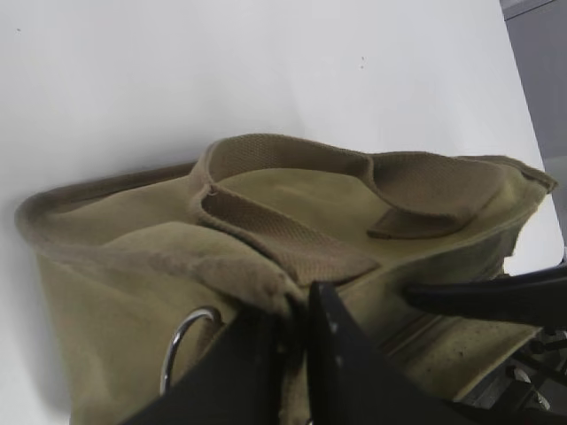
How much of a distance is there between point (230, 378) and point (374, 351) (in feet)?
0.091

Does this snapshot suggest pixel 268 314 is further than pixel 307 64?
No

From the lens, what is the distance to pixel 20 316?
264 millimetres

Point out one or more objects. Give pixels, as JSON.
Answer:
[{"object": "metal ring", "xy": [182, 340]}]

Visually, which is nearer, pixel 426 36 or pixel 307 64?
pixel 307 64

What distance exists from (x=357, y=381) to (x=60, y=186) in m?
0.262

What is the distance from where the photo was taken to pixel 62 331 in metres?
0.256

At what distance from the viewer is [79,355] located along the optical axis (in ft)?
0.832

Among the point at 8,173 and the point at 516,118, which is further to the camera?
the point at 516,118

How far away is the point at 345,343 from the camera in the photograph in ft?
0.280

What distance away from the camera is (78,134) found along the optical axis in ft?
0.946

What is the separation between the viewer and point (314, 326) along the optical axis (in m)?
0.097

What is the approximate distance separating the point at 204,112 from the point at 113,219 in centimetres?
11.4

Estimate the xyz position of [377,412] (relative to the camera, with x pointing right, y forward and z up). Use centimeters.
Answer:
(1.4, 6.3, -3.1)

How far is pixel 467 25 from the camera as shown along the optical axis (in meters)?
0.549

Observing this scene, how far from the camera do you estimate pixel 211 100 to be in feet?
1.130

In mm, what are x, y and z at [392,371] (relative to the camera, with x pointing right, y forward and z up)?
(19, 76, -30)

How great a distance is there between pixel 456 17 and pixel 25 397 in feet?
1.873
